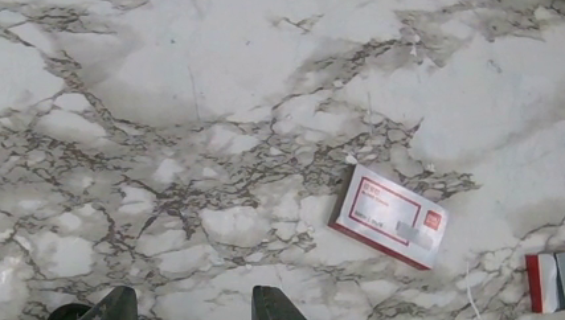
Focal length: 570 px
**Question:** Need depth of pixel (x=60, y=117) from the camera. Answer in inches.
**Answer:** Looks like 11.6 in.

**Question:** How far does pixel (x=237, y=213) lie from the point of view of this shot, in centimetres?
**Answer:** Somewhere near 32.0 cm.

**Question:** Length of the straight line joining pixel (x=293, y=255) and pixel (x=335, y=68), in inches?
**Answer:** Best guess: 4.6 in.

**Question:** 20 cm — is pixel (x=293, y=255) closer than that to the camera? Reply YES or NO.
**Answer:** NO

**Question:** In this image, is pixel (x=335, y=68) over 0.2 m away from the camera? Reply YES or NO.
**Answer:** YES

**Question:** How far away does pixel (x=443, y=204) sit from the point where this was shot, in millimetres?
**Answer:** It's roughly 371 mm from the lens.

